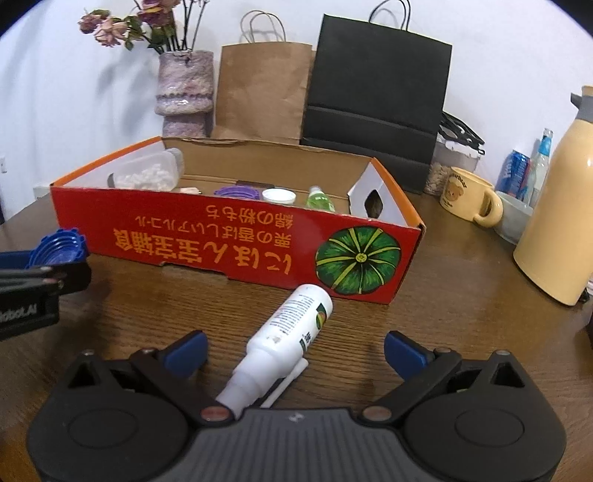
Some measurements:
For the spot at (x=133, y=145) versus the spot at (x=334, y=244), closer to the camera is the spot at (x=334, y=244).
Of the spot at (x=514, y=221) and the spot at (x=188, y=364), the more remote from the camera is the spot at (x=514, y=221).
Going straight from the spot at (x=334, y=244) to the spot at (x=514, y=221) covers 0.402 m.
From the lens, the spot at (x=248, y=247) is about 0.194 m away.
